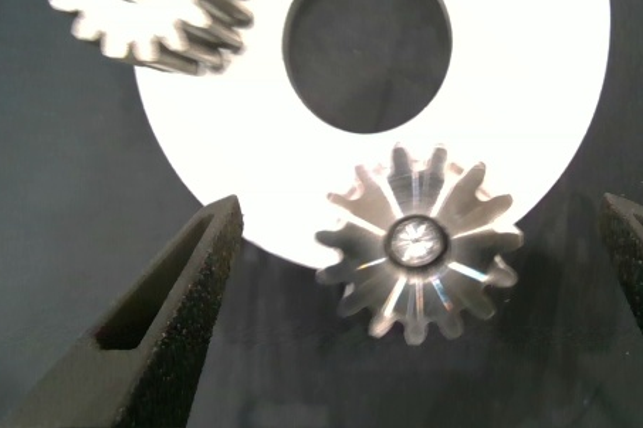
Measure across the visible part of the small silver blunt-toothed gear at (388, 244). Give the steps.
Actual size ~ 4.6 cm
Edges: (319, 242), (515, 249)
Size in pixels = sqrt((515 - 319)**2 + (249 - 242)**2) = 196 px
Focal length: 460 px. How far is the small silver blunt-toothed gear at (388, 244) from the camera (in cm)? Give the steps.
Distance from the camera = focal length * actual size / size in pixels = 460 * 4.6 / 196 = 10.8 cm
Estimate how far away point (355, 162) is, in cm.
13.8
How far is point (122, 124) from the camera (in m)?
0.150
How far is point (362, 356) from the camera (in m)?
0.159
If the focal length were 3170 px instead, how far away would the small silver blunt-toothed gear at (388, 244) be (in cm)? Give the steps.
Distance from the camera = focal length * actual size / size in pixels = 3170 * 4.6 / 196 = 74.4 cm
